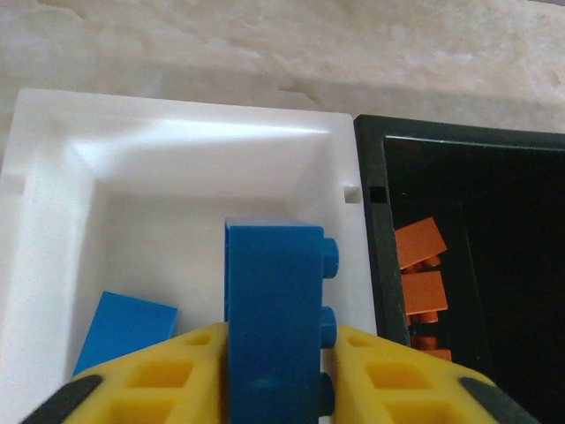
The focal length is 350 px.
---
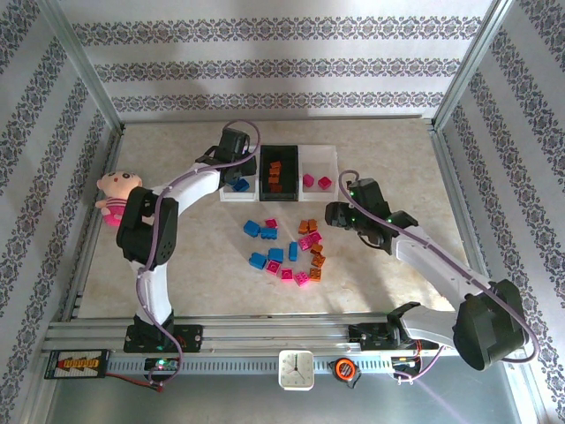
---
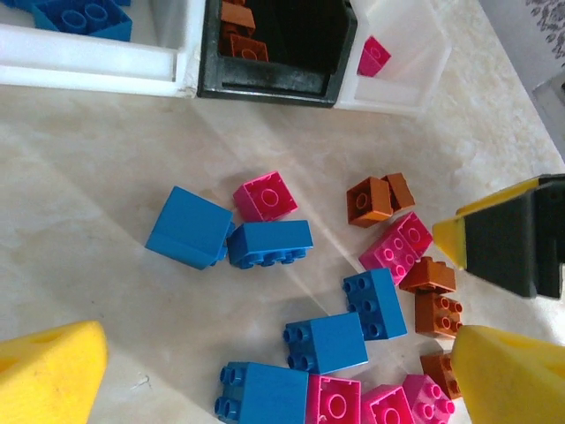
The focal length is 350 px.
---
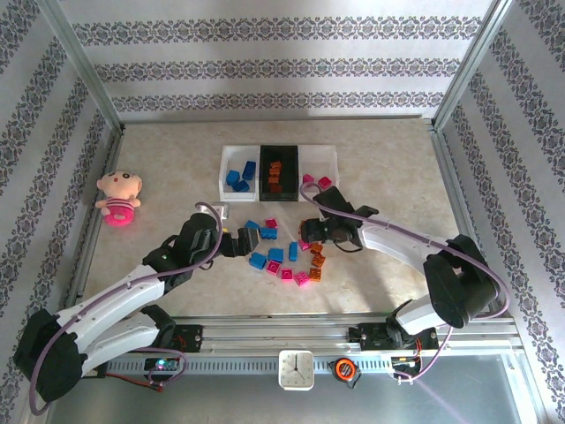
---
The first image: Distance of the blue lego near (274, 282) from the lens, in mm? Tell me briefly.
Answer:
Depth: 70 mm.
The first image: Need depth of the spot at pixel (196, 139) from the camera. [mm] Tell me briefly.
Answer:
About 135 mm from the camera.
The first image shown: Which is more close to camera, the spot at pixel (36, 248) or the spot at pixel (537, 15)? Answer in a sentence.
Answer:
The spot at pixel (36, 248) is closer.
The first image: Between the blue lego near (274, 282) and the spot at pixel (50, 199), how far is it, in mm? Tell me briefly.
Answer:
Somewhere around 94 mm.
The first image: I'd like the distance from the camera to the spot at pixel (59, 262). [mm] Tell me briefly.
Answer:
About 127 mm.
